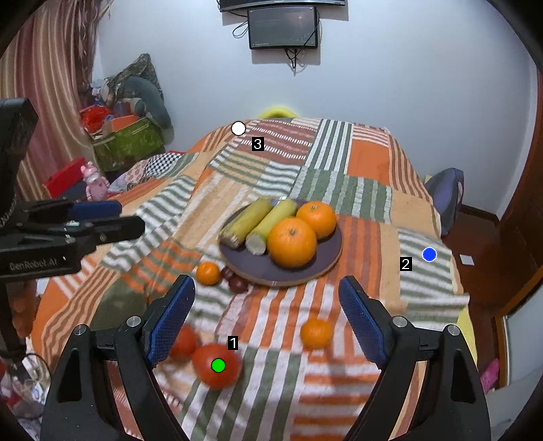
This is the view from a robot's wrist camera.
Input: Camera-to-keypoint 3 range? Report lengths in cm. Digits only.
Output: 56.3
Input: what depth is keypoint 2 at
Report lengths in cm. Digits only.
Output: 28.2
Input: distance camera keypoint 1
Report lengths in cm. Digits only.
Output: 15.7
